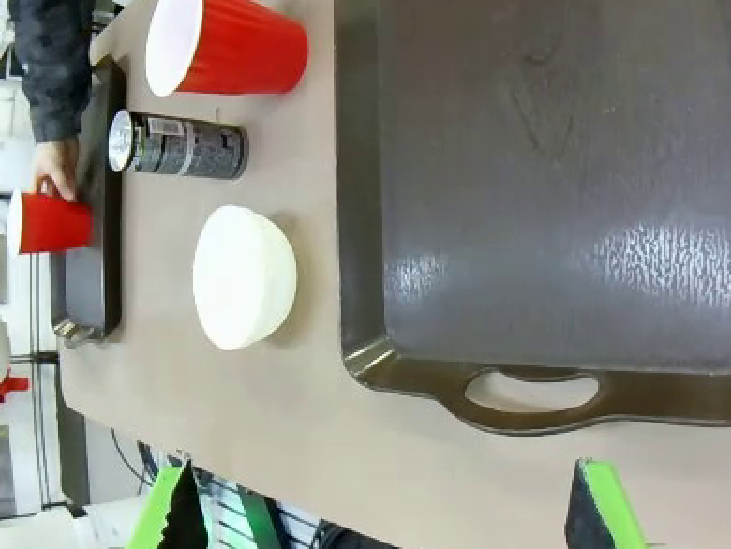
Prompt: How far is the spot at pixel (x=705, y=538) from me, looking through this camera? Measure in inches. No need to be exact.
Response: approx. 11 inches

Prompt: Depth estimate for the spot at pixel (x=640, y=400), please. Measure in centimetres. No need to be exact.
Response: approx. 30 centimetres

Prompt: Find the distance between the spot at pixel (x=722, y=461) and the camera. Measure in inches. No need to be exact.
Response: approx. 11 inches

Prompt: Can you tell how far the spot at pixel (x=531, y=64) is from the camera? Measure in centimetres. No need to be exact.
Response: approx. 36 centimetres

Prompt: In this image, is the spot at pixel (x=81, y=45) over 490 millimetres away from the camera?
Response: yes

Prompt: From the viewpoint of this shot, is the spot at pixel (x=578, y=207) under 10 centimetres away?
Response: no

